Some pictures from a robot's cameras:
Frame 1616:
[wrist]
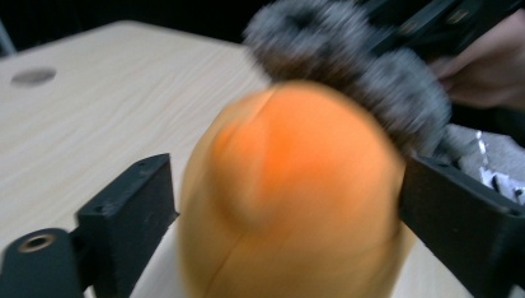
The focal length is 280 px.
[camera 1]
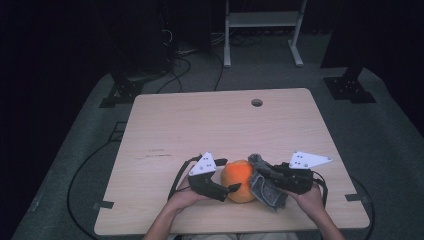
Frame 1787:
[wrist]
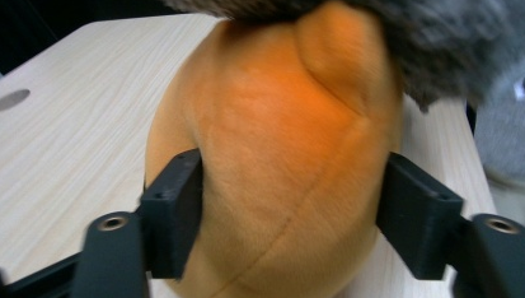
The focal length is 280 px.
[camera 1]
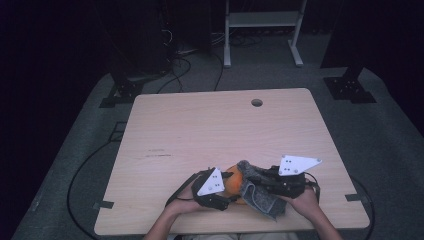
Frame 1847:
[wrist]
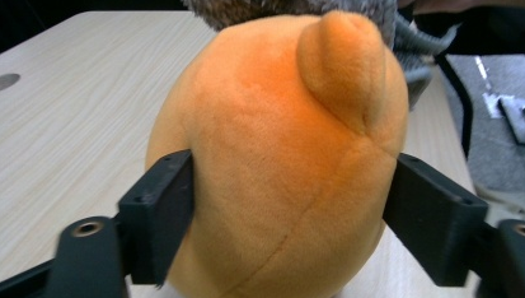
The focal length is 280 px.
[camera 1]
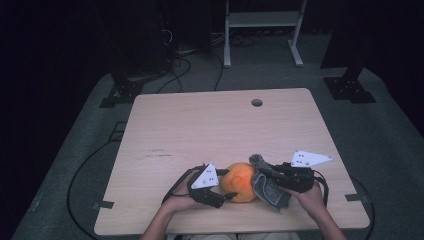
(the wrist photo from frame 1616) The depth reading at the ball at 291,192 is 9.8 centimetres.
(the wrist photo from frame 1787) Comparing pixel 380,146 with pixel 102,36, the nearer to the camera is pixel 380,146.
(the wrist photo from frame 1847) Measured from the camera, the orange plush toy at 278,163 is 7.3 centimetres away.
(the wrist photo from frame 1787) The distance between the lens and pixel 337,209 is 8.0 centimetres.
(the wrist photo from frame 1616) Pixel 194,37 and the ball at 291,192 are 49.2 centimetres apart.
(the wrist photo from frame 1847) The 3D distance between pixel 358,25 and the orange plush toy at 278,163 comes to 3.9 centimetres.
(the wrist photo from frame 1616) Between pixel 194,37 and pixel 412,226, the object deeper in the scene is pixel 194,37.
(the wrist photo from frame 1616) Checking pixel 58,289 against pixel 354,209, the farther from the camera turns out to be pixel 354,209.
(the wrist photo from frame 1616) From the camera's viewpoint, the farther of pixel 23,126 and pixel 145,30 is pixel 145,30.
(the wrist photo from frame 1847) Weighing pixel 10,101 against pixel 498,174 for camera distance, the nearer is pixel 10,101.
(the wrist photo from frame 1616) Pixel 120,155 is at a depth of 26.3 centimetres.
